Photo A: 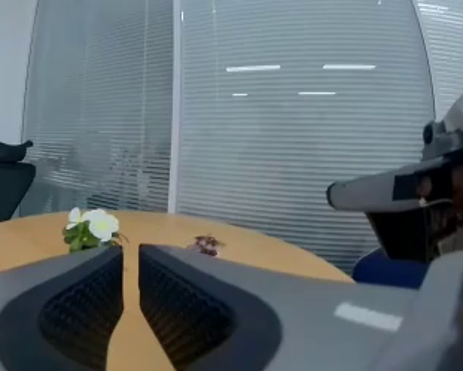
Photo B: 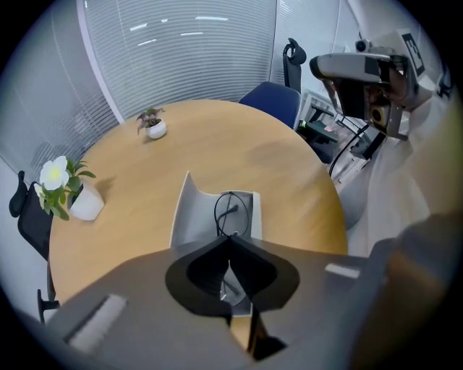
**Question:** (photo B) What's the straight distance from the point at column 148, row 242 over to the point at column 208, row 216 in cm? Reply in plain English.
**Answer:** It's about 10.7cm.

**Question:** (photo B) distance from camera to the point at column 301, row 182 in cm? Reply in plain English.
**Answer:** I'd estimate 19.3cm.

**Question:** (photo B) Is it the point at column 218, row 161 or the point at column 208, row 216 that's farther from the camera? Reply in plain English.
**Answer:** The point at column 218, row 161 is further.

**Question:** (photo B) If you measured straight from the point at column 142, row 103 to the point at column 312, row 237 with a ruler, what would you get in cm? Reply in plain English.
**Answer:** approx 88.4cm

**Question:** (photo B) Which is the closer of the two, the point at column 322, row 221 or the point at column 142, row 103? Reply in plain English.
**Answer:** The closer one is the point at column 322, row 221.

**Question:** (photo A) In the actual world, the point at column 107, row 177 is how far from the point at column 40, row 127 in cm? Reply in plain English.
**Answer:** That's roughly 60.4cm.

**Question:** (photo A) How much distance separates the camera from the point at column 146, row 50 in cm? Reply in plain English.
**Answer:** Its depth is about 90.2cm.

